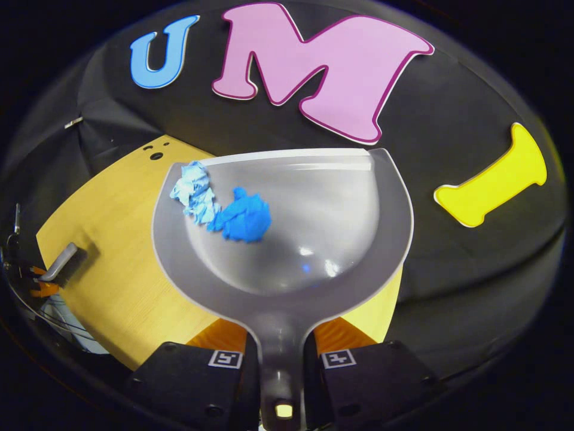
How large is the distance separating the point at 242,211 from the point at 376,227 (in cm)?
11.3

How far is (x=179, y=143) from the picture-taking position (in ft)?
1.830

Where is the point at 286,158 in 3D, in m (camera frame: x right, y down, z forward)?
(0.000, -0.057, 0.162)

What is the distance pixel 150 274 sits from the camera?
30.5 centimetres

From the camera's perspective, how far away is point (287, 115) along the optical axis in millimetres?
325

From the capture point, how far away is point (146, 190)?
415 millimetres

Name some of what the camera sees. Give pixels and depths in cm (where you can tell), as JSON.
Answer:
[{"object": "crumpled darker blue wad", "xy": [244, 216], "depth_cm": 15.8}, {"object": "desktop", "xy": [115, 263]}, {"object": "crumpled light blue wad", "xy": [193, 191], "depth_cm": 15.6}, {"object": "broom", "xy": [58, 263]}, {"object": "dustpan", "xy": [324, 240], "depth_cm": 15.1}]

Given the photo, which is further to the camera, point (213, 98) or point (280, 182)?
point (213, 98)

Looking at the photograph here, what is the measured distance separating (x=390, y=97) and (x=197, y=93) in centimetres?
42.4

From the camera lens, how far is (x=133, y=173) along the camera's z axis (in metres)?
0.436

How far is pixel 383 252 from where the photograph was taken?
0.123m

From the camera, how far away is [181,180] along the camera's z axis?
0.156 meters

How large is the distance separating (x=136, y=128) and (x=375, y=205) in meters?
0.848

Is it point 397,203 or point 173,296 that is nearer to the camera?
point 397,203

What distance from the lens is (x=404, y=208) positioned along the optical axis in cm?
12.5

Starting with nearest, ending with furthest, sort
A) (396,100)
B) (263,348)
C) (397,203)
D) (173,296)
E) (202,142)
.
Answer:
(263,348) < (397,203) < (396,100) < (173,296) < (202,142)

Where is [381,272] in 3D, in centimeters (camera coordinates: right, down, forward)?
(6.3, 4.2, 11.1)

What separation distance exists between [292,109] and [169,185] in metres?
0.275
